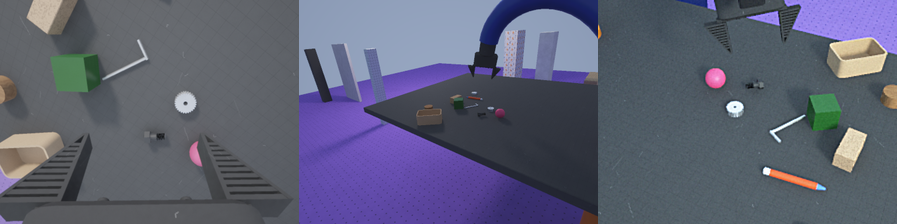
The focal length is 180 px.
<question>What's the distance from my viewpoint to the box at pixel (51,14)?</question>
<answer>Somewhere near 21.9 cm.</answer>
<question>Between the surface at (10,100) and the gear at pixel (186,105), which is nearer the lens?</question>
<answer>It looks like the gear at pixel (186,105) is nearer.</answer>
<question>How much further away from here is the cylinder at pixel (5,89) than the cube at pixel (76,72)?</question>
<answer>Looks like 5.3 cm.</answer>
<question>Depth order question: does the bolt at pixel (153,136) come after the tray at pixel (28,156) going away from the camera?</question>
<answer>no</answer>
